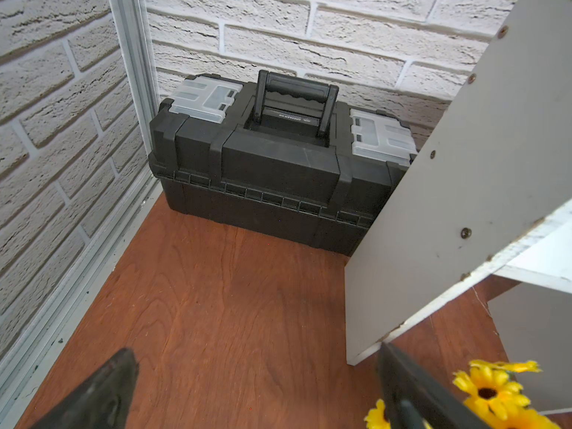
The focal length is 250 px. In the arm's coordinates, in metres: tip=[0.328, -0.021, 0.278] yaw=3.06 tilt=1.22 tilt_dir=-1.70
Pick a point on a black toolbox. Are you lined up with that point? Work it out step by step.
Black toolbox: pixel (258, 166)
Spot straight below the gripper: (233, 423)
Offset right in the picture: about 0.012 m
Offset up in the picture: about 0.251 m
Picture right, in the arm's axes = (cos(yaw), sin(yaw)) = (cos(3.06), sin(3.06)) = (-0.997, 0.082)
Picture up, in the arm's axes = (-sin(yaw), cos(yaw)) = (-0.082, -0.997)
Move = offset right * picture right + offset up * picture up = 0.012 * (-0.997, 0.082) + 0.251 * (-0.082, -0.997) = (-0.033, -0.249) m
New position = tip + move = (0.328, -0.021) + (-0.033, -0.249) = (0.295, -0.270) m
Length of the move = sqrt((-0.033)^2 + (-0.249)^2) = 0.251 m
Lined up (within 0.02 m)? 0.251 >= 0.02, so no
